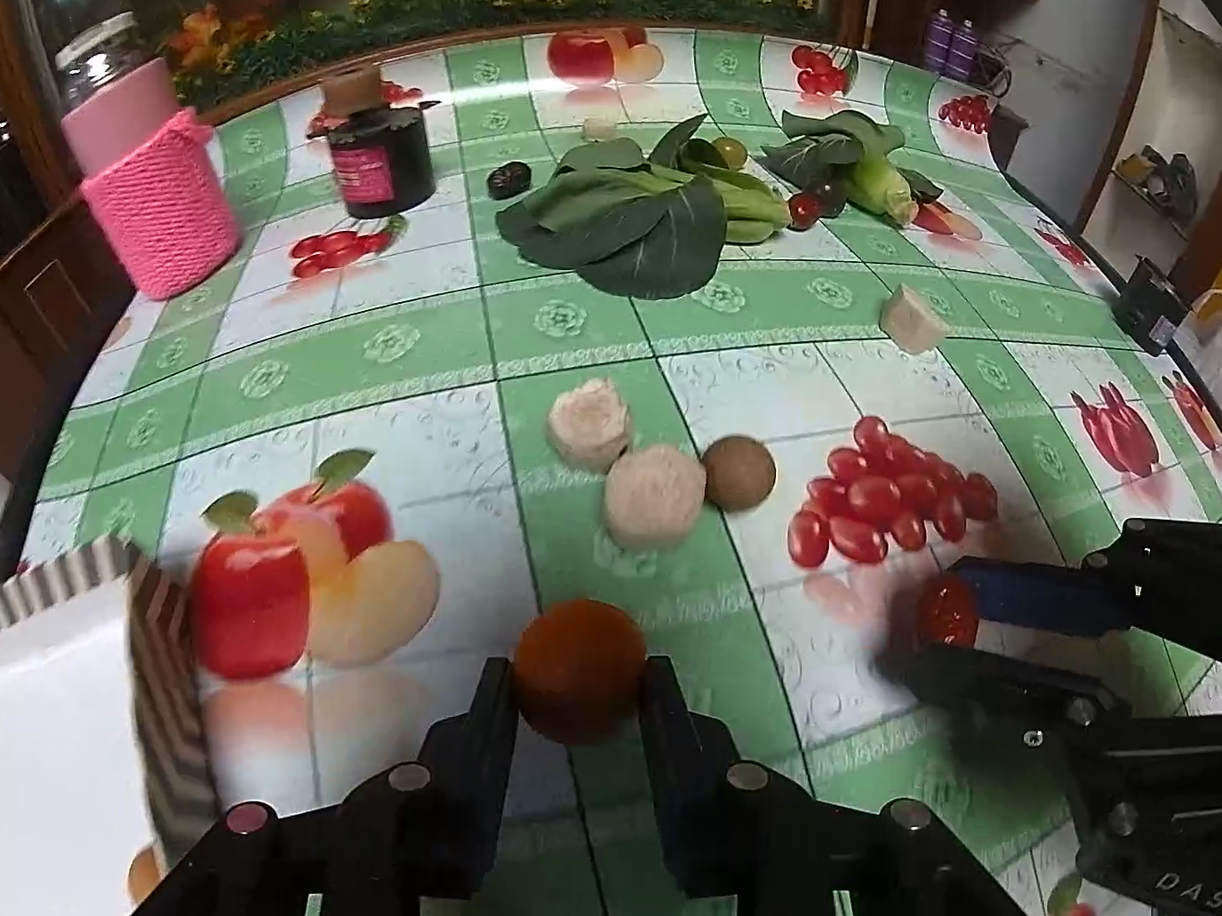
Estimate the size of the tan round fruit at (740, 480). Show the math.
True size ≈ 2.0 cm
Opposite edges: (736, 436), (743, 509)
Size in the image = sqrt((743 - 736)^2 + (509 - 436)^2) = 73 px
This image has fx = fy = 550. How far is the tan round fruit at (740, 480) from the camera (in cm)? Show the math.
Distance from the camera = focal length * true size / size in the image = 550 * 2.0 / 73 = 15.1 cm
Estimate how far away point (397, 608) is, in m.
0.15
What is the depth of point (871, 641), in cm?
13.9
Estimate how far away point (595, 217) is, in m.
0.22
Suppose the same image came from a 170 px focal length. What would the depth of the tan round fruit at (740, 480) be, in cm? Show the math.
Distance from the camera = focal length * true size / size in the image = 170 * 2.0 / 73 = 4.7 cm
